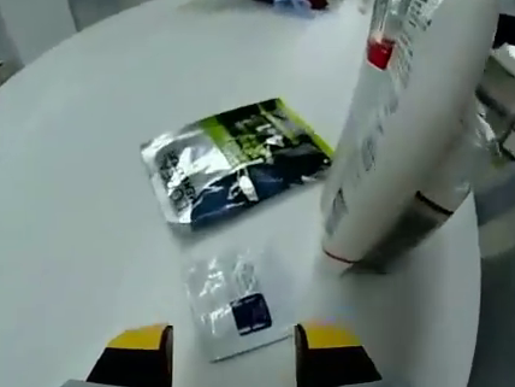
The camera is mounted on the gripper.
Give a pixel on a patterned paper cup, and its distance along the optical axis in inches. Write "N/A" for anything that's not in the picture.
N/A
